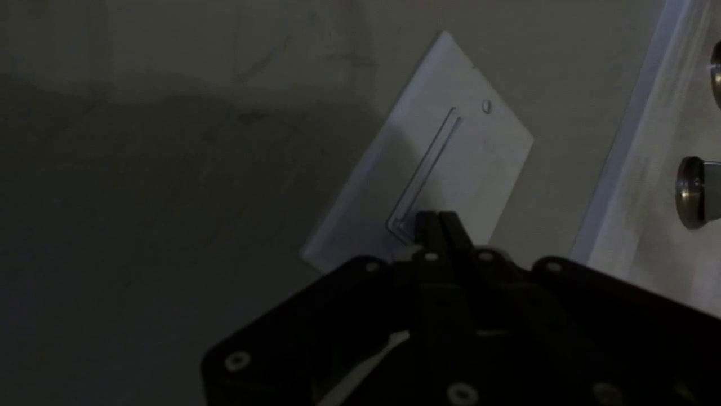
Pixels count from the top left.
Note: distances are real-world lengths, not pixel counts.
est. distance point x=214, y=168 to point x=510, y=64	16.4 cm
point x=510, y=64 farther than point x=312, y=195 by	6.0 cm
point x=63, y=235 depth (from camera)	12.1 cm
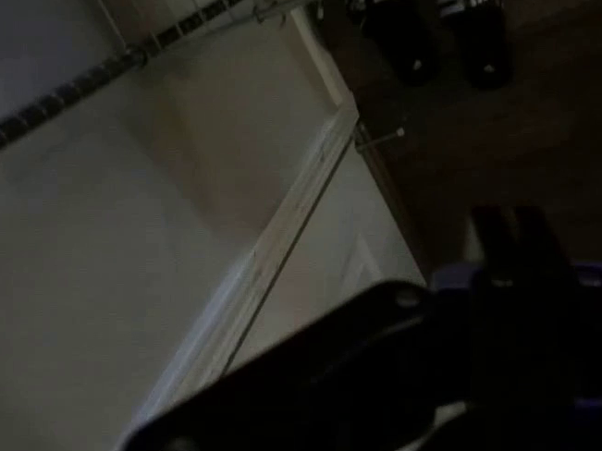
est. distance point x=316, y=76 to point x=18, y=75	62.6 cm
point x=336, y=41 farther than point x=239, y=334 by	49.6 cm
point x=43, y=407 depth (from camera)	55.1 cm
